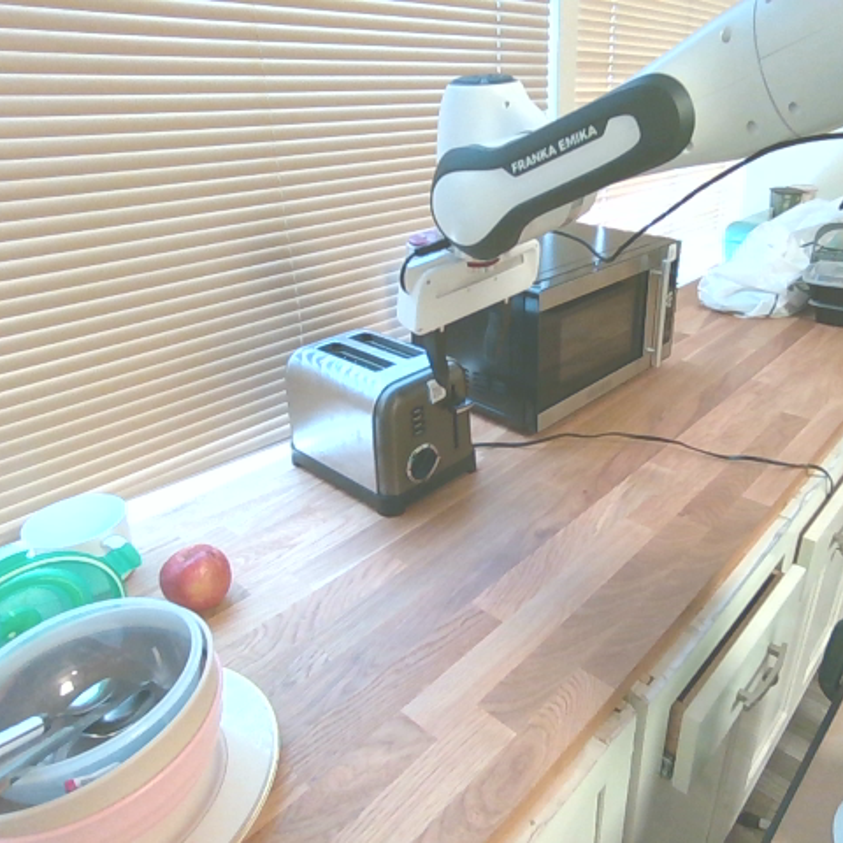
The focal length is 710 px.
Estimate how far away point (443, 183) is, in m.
0.616
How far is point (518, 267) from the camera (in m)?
0.854
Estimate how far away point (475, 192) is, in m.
0.600
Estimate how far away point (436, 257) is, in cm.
76.4
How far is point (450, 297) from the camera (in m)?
0.790
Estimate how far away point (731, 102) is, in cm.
49.5
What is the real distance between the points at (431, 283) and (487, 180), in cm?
18.6
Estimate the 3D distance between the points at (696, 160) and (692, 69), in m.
0.063
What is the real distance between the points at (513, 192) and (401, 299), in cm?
23.0
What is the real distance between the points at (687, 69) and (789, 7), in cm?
7.2
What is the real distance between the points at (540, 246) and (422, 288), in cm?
17.6
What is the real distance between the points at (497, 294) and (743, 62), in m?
0.418
